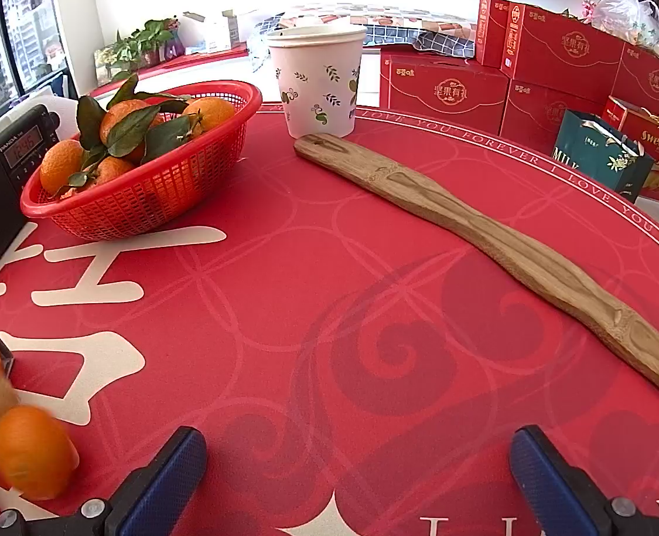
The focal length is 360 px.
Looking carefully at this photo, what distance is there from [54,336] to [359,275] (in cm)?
16.4

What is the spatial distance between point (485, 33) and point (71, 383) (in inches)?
56.78

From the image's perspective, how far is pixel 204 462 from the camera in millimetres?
101

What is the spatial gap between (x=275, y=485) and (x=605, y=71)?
4.786 ft

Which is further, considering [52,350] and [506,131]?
[506,131]

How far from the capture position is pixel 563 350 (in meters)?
0.124

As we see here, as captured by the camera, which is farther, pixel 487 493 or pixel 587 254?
pixel 587 254

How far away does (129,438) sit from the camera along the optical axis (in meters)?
0.110

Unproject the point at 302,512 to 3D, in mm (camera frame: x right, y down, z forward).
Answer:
(-10, 74, 91)

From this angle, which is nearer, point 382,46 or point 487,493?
point 487,493

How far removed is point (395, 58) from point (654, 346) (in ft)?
4.064

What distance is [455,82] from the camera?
3.445 feet

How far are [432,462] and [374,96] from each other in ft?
4.698

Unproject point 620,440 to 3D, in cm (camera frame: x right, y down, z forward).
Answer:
(11.3, 6.2, 9.3)

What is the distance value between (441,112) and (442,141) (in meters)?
1.023

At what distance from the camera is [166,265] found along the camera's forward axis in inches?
6.90

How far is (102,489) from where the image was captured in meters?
0.095

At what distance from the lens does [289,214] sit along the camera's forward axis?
0.642ft

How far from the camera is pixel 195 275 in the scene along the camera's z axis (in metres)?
0.168

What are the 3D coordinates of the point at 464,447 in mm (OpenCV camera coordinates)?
(45, 58, 102)

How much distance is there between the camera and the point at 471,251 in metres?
0.168

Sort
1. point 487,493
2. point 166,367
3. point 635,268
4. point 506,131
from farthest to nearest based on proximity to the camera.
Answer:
point 506,131 → point 635,268 → point 166,367 → point 487,493

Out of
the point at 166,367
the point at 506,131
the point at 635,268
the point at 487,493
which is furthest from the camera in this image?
the point at 506,131
